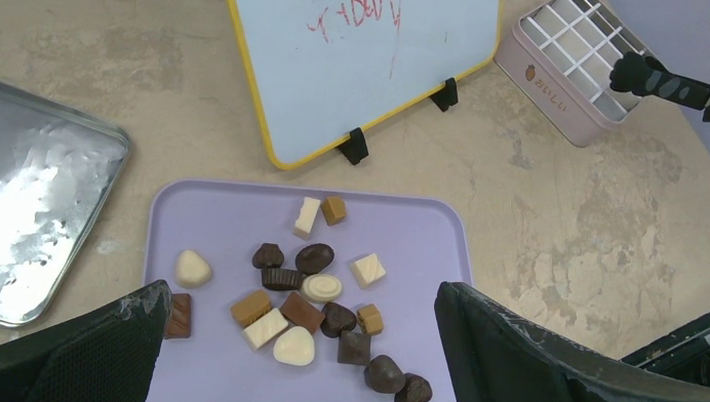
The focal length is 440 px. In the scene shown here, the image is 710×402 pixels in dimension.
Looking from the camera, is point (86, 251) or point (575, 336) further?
point (575, 336)

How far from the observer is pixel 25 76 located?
1.293 ft

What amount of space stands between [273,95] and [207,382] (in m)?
0.239

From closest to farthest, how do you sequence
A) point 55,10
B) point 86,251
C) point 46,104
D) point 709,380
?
point 86,251 < point 46,104 < point 55,10 < point 709,380

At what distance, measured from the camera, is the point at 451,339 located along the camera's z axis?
141 millimetres

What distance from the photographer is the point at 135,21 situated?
457 mm

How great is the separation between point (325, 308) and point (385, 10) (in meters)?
0.281

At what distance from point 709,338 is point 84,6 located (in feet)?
2.592

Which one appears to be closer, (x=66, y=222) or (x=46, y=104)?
(x=66, y=222)

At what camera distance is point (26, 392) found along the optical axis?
0.073 m

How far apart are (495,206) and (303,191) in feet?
0.737

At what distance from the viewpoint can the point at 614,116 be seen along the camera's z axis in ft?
1.872

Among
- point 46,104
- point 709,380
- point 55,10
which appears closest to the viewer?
point 46,104

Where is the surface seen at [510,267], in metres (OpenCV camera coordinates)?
(0.167, 0.072, 0.480)

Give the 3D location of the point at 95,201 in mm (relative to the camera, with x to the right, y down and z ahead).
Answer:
(-222, 0, 366)

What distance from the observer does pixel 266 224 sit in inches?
16.06

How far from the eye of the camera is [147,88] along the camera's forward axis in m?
0.428

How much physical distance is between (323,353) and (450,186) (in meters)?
0.235

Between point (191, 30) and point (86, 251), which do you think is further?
point (191, 30)

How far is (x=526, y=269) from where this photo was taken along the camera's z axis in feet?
1.595

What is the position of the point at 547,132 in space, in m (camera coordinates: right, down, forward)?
(0.249, -0.088, 0.585)

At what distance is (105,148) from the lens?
15.24 inches

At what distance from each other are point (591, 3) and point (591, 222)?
320 mm
